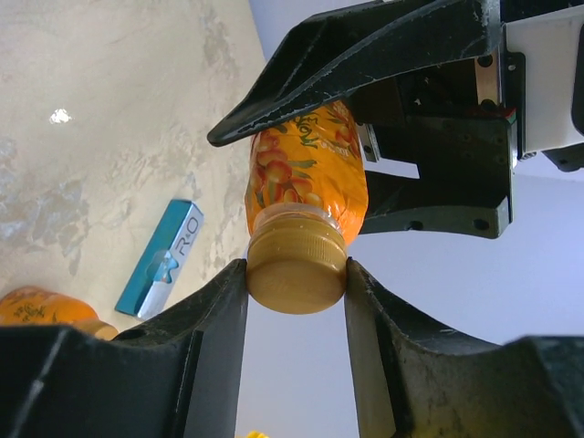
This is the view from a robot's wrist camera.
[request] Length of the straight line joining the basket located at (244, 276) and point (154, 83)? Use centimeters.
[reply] basket not found
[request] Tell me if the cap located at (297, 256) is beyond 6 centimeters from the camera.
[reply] yes
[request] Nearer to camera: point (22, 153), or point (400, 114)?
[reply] point (400, 114)
